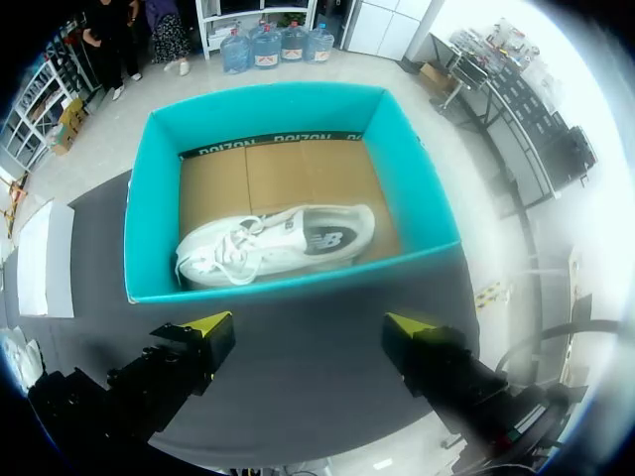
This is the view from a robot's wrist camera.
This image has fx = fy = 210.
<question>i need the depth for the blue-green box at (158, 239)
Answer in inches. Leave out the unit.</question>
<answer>10</answer>
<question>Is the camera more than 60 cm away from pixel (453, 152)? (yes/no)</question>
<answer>Yes.</answer>
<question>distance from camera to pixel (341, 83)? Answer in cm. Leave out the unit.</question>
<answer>27</answer>
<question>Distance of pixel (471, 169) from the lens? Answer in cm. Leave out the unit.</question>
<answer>154</answer>
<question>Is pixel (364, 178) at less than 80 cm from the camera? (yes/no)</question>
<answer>Yes.</answer>
